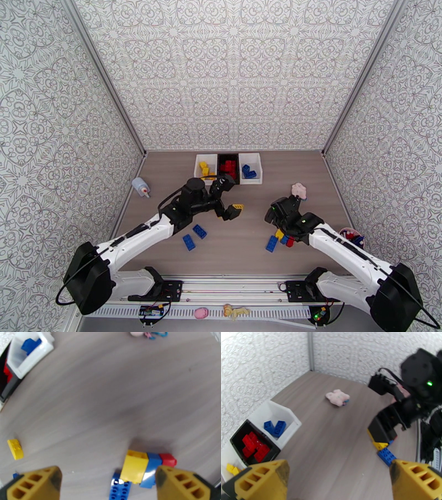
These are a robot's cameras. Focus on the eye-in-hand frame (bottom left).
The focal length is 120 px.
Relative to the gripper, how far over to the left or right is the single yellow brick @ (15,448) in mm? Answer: 253 left
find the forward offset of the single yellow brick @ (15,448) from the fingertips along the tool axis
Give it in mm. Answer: 94
